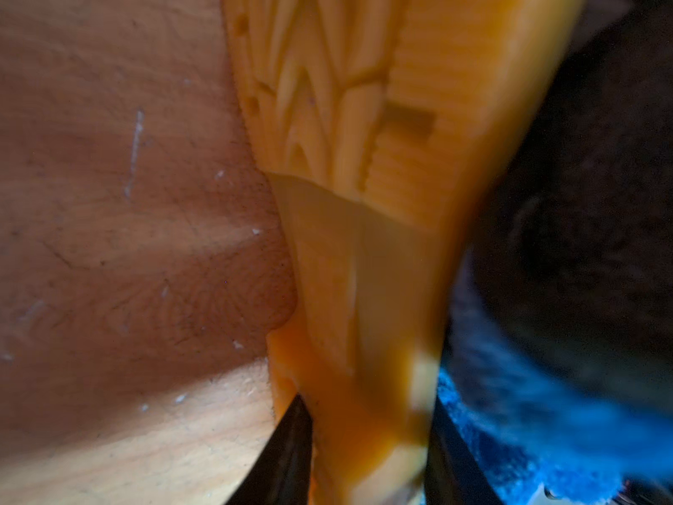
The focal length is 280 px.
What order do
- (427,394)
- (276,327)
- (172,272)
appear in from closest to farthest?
(427,394) → (172,272) → (276,327)

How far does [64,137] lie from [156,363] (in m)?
0.06

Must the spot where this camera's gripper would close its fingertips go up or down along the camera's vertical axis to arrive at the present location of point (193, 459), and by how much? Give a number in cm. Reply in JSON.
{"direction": "down", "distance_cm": 2.3}

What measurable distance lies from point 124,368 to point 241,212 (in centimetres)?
5.6

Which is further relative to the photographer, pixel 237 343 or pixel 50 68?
pixel 237 343

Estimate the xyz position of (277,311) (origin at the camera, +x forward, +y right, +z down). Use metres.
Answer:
(0.114, -0.022, 0.021)

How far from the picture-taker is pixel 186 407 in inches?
4.18

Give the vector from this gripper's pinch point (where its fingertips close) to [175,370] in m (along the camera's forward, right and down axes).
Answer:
(0.005, -0.063, -0.011)

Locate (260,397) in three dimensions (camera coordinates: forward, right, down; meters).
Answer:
(0.119, -0.030, 0.055)

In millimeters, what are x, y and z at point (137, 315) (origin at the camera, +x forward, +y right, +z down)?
(92, -59, 18)

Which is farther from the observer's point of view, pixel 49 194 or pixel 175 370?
pixel 175 370

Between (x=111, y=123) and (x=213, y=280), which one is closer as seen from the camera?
(x=111, y=123)

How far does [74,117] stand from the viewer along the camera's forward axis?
75 millimetres

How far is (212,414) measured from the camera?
0.364 ft

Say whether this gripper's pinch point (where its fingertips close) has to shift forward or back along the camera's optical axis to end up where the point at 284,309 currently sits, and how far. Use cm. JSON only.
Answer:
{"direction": "forward", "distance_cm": 1.9}

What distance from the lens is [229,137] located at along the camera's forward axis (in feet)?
0.30

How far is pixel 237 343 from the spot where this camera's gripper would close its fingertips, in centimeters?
5.0

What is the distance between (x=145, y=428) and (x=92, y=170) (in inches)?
3.04

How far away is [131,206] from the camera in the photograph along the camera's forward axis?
0.278 feet

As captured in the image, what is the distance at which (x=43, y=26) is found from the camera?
69 millimetres

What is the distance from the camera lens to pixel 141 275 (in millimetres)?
90

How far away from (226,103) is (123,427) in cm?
10.1

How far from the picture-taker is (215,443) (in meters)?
0.11

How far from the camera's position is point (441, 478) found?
0.222ft

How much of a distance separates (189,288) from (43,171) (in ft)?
0.14

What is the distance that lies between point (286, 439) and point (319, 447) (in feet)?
0.04

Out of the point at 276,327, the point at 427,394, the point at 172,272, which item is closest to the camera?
the point at 427,394
